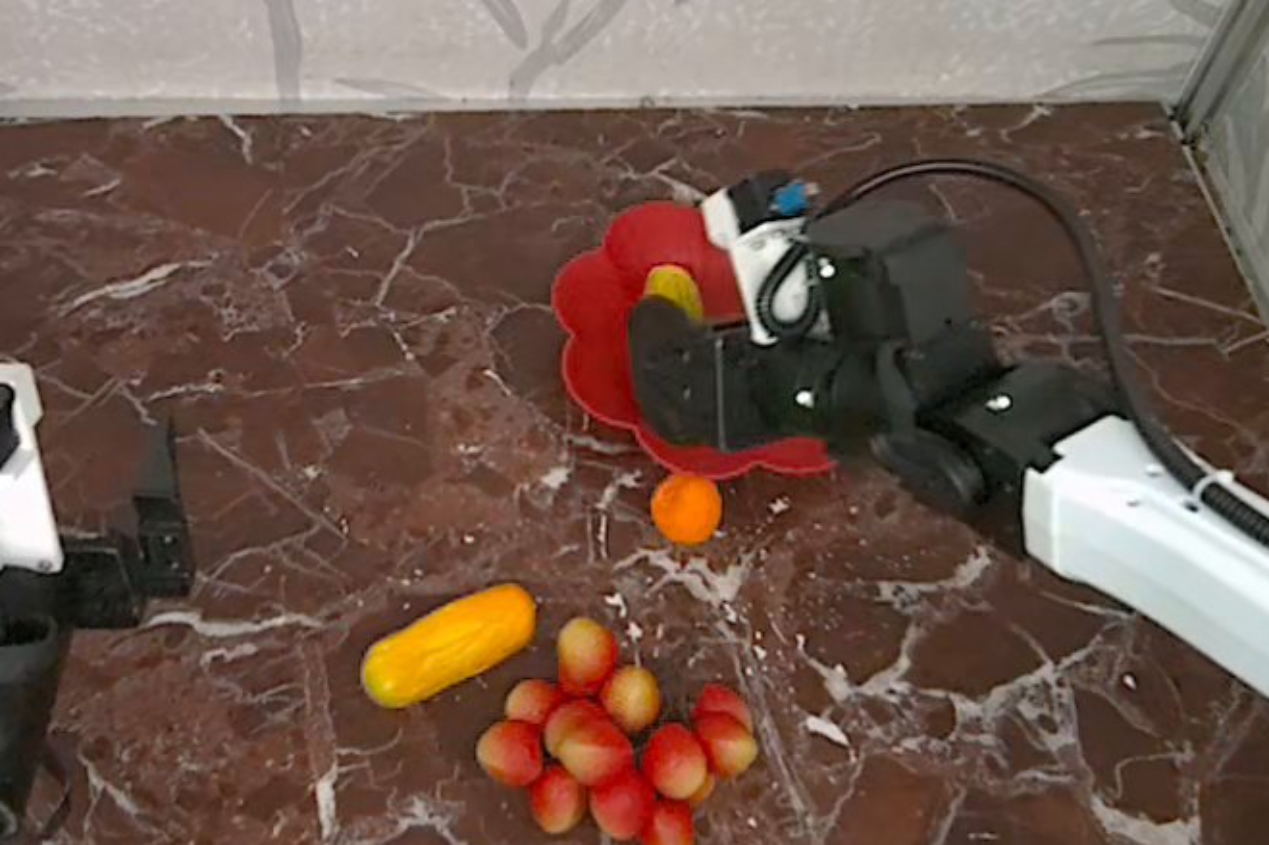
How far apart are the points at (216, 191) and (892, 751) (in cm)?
66.5
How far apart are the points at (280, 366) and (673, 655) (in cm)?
36.0
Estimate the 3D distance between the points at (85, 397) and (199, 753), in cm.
28.8
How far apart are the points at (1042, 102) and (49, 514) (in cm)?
98.7
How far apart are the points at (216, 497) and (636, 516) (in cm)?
29.5
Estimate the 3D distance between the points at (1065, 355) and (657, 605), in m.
0.38
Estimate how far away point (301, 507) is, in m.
1.00
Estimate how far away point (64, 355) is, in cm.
107.7
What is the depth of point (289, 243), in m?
1.15
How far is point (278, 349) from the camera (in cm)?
108.4
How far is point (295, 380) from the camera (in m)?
1.07
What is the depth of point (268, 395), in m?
1.05
